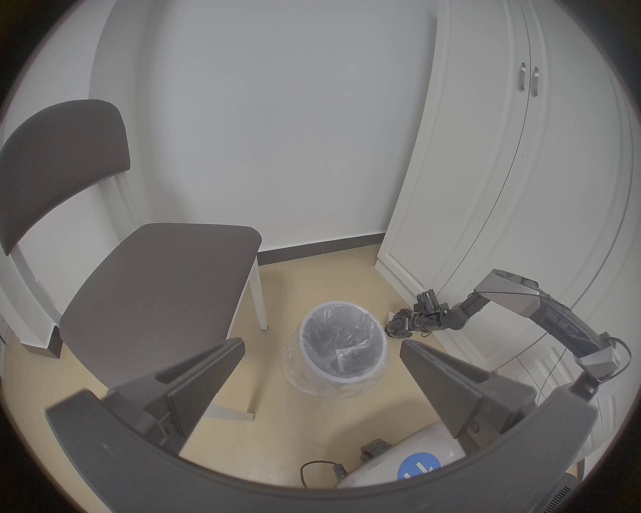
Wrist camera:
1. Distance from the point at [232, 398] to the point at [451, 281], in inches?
35.1 inches
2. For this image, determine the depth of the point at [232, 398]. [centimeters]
41.5 centimeters
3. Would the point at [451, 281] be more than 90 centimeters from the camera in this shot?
No
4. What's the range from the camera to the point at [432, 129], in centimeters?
51.1 centimeters
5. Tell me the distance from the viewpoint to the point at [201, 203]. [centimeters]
59.6 centimeters
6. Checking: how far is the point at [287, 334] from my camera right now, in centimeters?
63.3 centimeters
